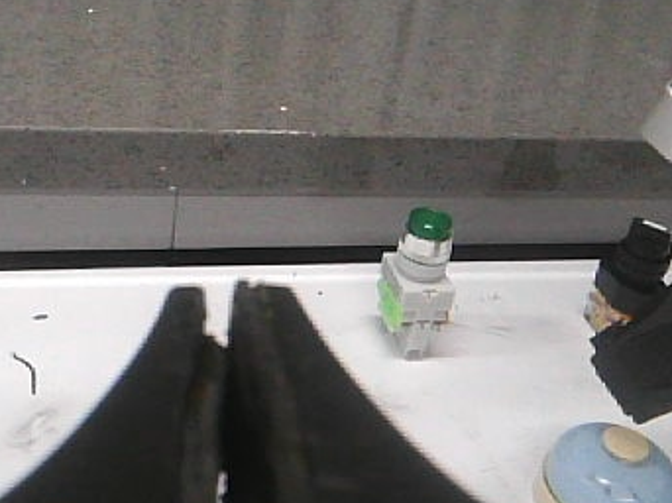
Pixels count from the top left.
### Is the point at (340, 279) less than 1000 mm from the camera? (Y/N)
Y

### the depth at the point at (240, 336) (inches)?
4.3 in

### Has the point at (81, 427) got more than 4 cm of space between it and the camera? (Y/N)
Y

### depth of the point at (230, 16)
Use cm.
70.3 cm

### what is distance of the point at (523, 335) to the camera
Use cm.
58.9 cm

